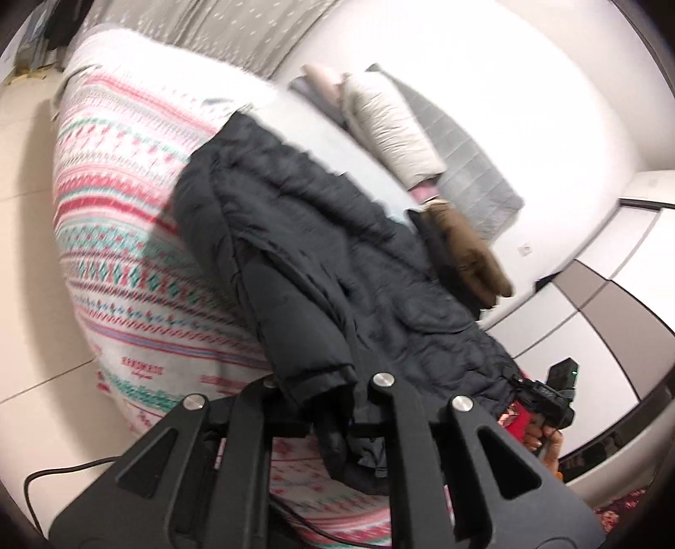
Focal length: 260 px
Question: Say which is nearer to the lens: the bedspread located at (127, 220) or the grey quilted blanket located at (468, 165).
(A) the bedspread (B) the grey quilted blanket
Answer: (A) the bedspread

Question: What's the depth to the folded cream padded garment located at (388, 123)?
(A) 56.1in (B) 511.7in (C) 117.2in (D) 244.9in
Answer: (A) 56.1in

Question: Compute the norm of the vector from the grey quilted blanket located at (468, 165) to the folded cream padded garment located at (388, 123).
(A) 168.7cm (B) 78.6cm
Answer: (B) 78.6cm

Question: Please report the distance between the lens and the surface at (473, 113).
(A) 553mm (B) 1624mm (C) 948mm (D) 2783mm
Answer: (B) 1624mm

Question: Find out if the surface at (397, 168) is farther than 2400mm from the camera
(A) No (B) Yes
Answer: (A) No

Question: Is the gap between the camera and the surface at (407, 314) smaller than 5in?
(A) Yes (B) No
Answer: (B) No

